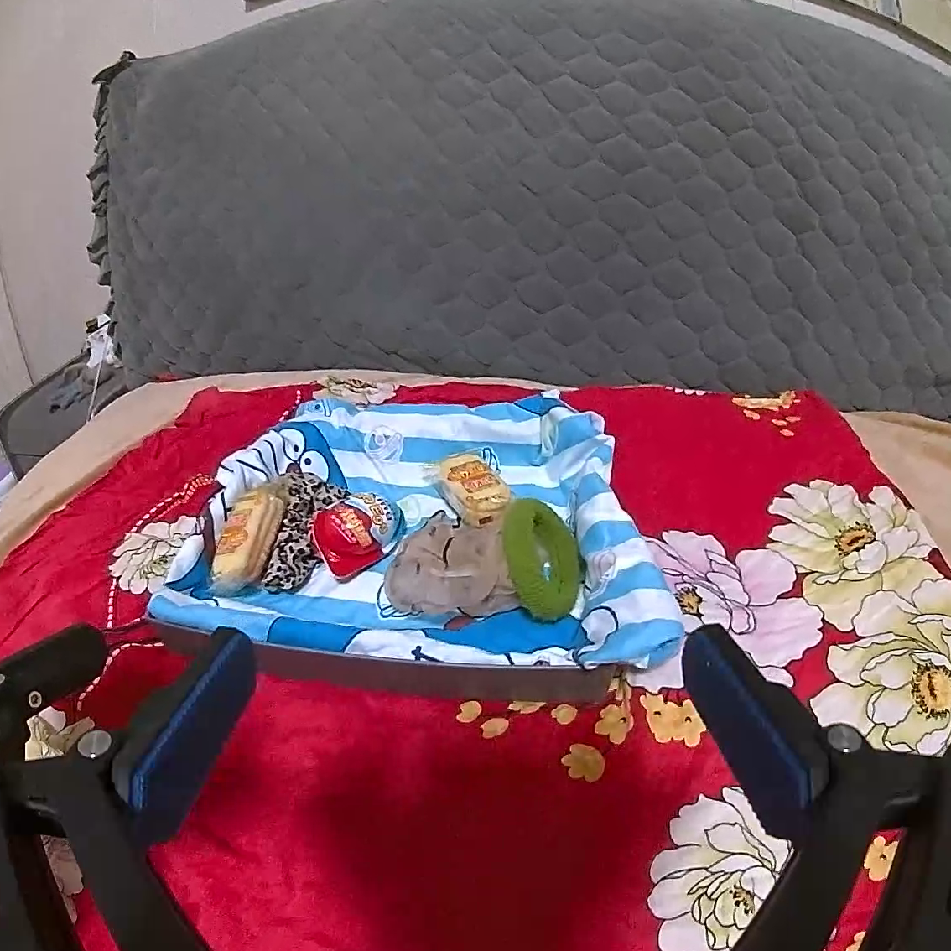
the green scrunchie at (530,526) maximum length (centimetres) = 8.0
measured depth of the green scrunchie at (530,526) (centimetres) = 31.4
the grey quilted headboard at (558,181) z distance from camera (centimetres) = 54.3
